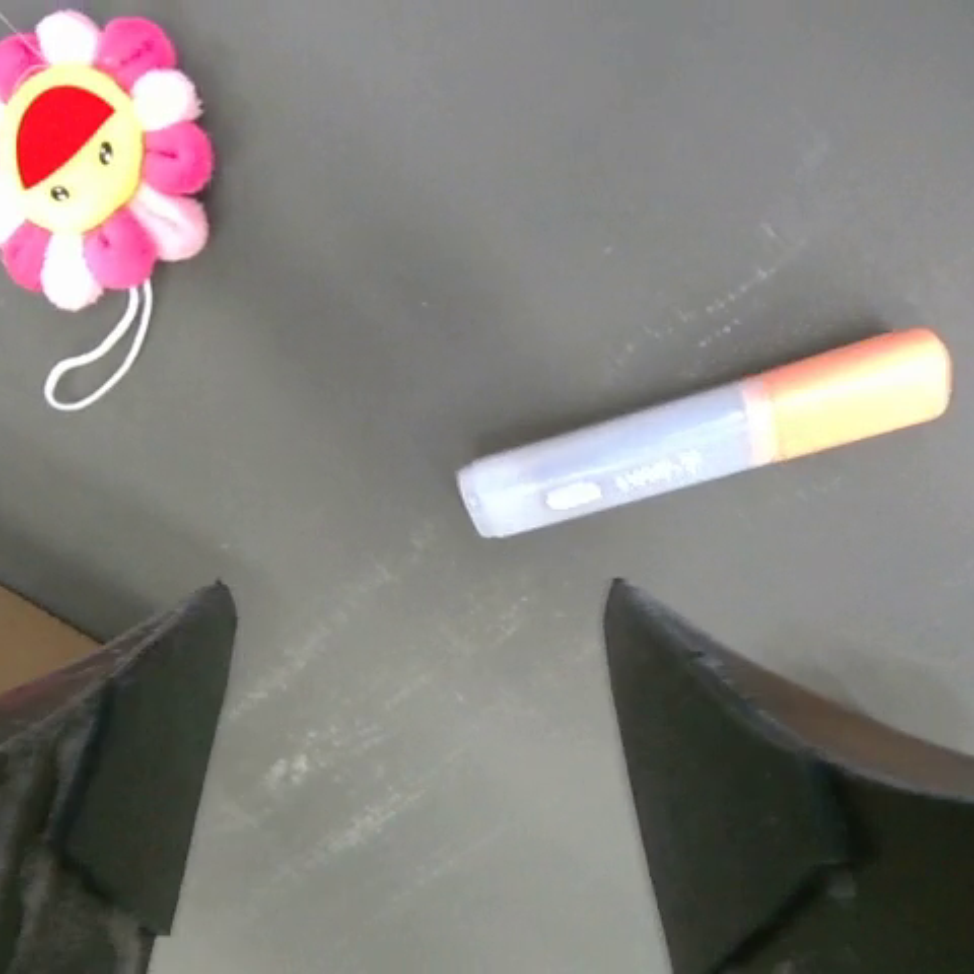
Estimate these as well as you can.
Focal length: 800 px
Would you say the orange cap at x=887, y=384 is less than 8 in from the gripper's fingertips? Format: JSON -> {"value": true}
